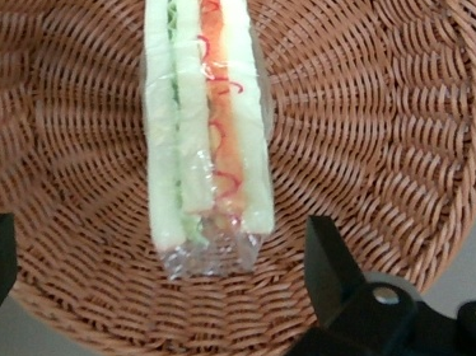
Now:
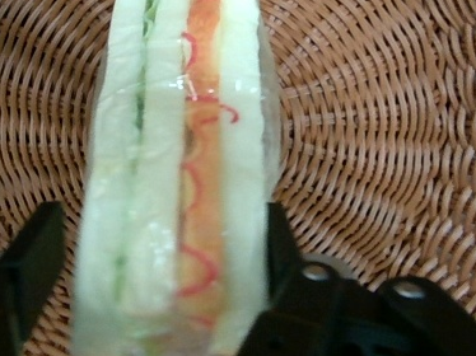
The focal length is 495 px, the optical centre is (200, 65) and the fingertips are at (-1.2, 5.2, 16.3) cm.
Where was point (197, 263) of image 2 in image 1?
[227, 179]
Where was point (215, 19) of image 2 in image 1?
[220, 25]
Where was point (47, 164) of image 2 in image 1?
[91, 141]
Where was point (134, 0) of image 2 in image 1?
[159, 15]
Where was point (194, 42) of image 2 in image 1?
[207, 41]
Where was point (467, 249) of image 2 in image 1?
[412, 193]
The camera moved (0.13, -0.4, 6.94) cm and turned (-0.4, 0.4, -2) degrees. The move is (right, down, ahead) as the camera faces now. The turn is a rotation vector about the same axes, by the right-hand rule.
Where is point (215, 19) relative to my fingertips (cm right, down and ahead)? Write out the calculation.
Same point in image 1: (220, 25)
Lens distortion: small
Without the rotation = (220, 25) rotated by (0.4, -0.4, 2) degrees = (218, 22)
Shift in x = 218 − 215 = 3 px, too small to triangulate
Estimated depth ≈ 15.1 cm
Right of the camera = (x − centre x) × depth / focal length = (215 − 200) × 15.1 / 495 = 0.5 cm
Down from the camera = (y − centre y) × depth / focal length = (19 − 65) × 15.1 / 495 = -1.4 cm
From the fingertips = (right, down, depth) − fingertips = (0.5, -1.4, 15.1) − (-1.2, 5.2, 16.3) = (1.7, -6.6, -1.2) cm
Between the fingers? no
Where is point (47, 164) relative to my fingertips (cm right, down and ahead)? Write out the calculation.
Same point in image 1: (91, 141)
Lens distortion: small
Without the rotation = (91, 141) rotated by (0.4, -0.4, 2) degrees = (85, 134)
Shift in x = 85 − 47 = 38 px
Pixels from centre = 85 − 200 = -115 px
Depth = (focal length × move right − pixels from centre × move ahead) / shift = (495 × 0.13 − (-115) × 6.94) / 38 = (64.35 − (-798.1)) / 38 = 862.45 / 38 = 22.7 cm
Right of the camera = (x − centre x) × depth / focal length = (47 − 200) × 22.7 / 495 = -7.0 cm
Down from the camera = (y − centre y) × depth / focal length = (164 − 65) × 22.7 / 495 = 4.5 cm
From the fingertips = (right, down, depth) − fingertips = (-7.0, 4.5, 22.7) − (-1.2, 5.2, 16.3) = (-5.8, -0.7, 6.4) cm
Between the fingers? no
